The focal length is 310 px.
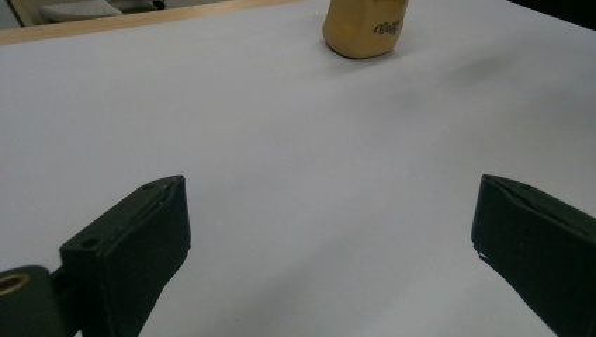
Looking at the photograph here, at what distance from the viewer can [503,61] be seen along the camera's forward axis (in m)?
0.357

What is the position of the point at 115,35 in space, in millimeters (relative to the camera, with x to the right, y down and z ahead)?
(-192, -140, 319)

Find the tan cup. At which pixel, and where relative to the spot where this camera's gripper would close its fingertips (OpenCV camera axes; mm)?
(366, 27), offset (57, -147, 186)

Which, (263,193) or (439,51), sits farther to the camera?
(439,51)

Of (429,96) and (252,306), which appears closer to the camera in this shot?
(252,306)

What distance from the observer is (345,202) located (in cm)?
18.9

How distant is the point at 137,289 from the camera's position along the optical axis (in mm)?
67

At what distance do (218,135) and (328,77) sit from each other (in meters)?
0.128

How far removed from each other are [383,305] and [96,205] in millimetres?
164

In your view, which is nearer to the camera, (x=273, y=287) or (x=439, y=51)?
(x=273, y=287)

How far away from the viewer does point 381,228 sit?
178 mm

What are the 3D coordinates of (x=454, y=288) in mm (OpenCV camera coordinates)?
(80, 61, 155)

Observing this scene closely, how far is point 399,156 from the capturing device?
223 mm

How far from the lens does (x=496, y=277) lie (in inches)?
6.37

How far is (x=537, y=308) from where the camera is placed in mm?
71

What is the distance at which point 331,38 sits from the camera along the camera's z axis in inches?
12.74

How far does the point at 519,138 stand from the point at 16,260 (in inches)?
13.55

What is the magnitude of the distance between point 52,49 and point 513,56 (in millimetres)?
502
